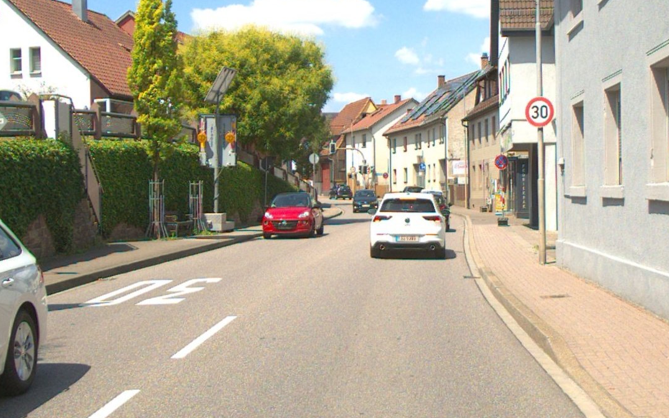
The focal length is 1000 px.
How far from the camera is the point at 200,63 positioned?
150ft

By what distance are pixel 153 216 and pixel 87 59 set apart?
767 inches

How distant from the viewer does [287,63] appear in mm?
47281

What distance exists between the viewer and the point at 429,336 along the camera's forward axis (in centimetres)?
1089

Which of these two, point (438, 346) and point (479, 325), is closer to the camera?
point (438, 346)

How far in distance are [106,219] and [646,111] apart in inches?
775

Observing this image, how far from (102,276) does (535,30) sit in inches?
817

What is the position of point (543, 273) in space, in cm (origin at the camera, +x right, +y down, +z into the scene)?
(345, 102, 1643)

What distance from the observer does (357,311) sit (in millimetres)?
13048

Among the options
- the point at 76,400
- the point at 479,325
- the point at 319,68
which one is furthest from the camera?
the point at 319,68

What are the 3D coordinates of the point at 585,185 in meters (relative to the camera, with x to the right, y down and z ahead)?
(3.97, -0.36, 15.70)

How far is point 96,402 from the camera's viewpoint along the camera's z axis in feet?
25.1

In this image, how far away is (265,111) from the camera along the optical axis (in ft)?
147

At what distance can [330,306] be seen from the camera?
1359 centimetres

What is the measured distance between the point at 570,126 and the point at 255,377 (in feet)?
33.3

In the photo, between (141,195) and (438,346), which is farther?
(141,195)

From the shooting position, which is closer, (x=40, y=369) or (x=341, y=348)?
(x=40, y=369)

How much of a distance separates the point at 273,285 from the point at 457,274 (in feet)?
12.9

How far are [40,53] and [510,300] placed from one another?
39828 millimetres

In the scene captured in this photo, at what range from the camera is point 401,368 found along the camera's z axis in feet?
29.5

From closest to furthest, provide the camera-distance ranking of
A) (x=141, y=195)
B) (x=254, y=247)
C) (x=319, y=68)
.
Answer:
(x=254, y=247)
(x=141, y=195)
(x=319, y=68)

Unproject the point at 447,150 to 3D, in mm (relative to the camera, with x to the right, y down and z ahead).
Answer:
(8758, -4332, 77206)

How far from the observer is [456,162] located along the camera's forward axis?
77.3 m
